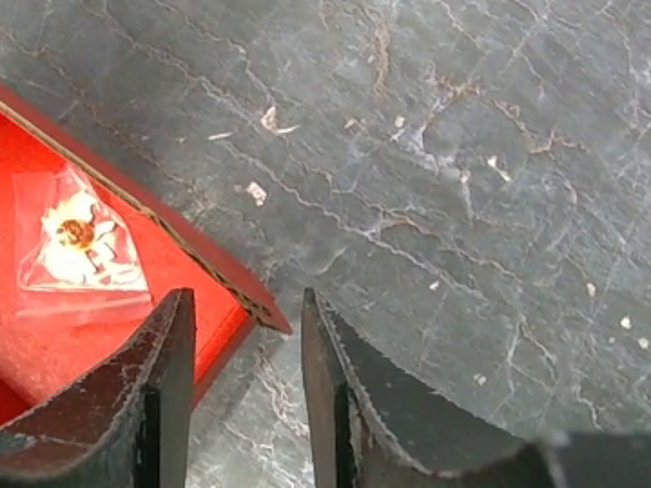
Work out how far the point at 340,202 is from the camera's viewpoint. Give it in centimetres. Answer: about 22.7 centimetres
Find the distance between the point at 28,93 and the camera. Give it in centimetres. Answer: about 24.0 centimetres
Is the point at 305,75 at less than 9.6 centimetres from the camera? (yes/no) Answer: no
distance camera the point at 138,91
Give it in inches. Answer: about 9.3 inches
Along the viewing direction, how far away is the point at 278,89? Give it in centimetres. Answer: about 23.4 centimetres
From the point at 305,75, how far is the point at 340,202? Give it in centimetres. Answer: about 4.5 centimetres
